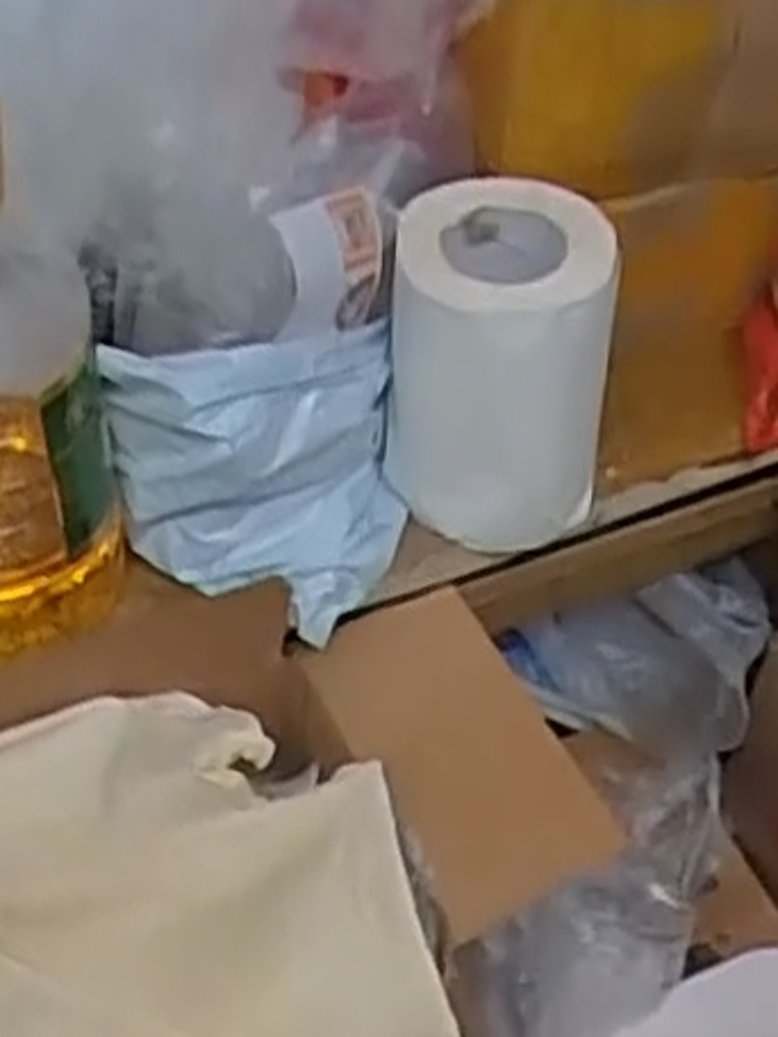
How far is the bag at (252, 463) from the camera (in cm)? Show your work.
Edge pixels: (316, 336), (316, 647)
Real span ≈ 19.5 cm
Span in the image = 647 - 336 = 311 px
Focal length ≈ 1470 px
Distance = focal length × real span / span in the image = 1470 × 19.5 / 311 = 92.2 cm
